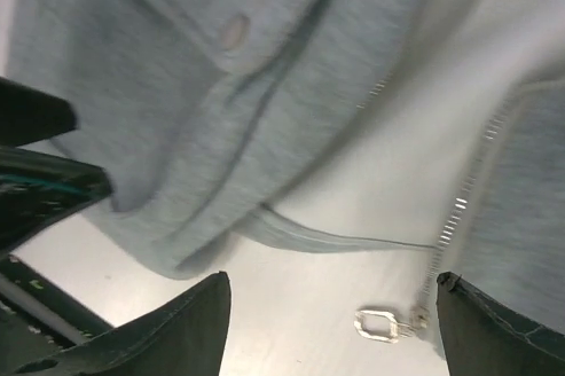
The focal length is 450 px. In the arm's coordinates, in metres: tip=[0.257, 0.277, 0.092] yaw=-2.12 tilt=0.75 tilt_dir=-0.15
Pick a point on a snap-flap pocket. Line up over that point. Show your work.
Snap-flap pocket: at (240, 4)
Spot straight below the gripper: (387, 230)
Error right in the picture ≈ -0.057 m
Error up in the picture ≈ 0.101 m
Picture right, in the arm's axes = (cos(yaw), sin(yaw)) = (cos(-2.12), sin(-2.12)) = (-0.522, -0.853)
Picture up, in the arm's axes = (-sin(yaw), cos(yaw)) = (0.853, -0.522)
Move = error right · picture right + error up · picture up = -0.057 · (-0.522, -0.853) + 0.101 · (0.853, -0.522) = (0.116, -0.004) m
New position = tip + move = (0.257, 0.277) + (0.116, -0.004) = (0.373, 0.273) m
Length of the move = √(0.116² + (-0.004)²) = 0.116 m
Lined up before the move (within 0.02 m)? 0.116 ≥ 0.02, so no
